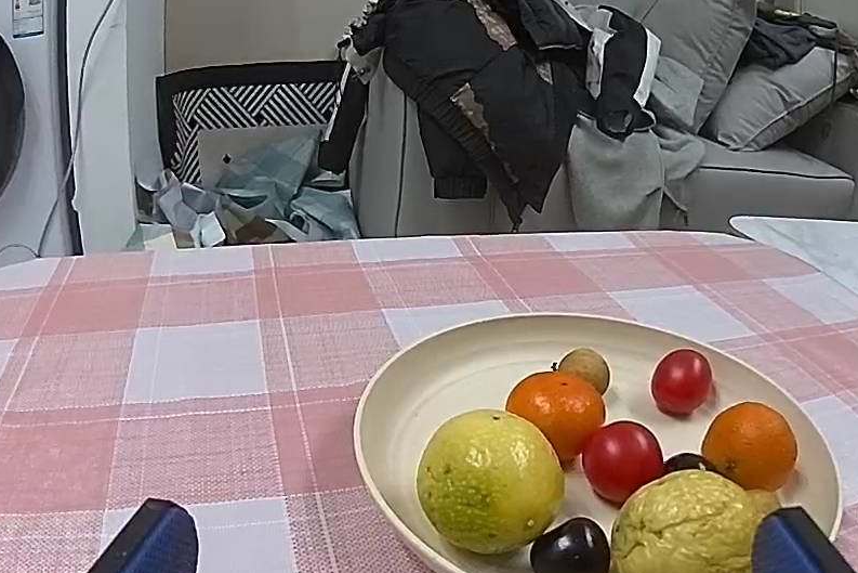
Rotate this picture by 180°. Which side is the yellow-green fruit at (487, 467) on relative to the small red tomato at (619, 457), left or right? Answer: right
Excluding the object nearer the left edge of the view, which one remains, the small red tomato at (619, 457) or the yellow-green fruit at (487, 467)? Answer: the small red tomato
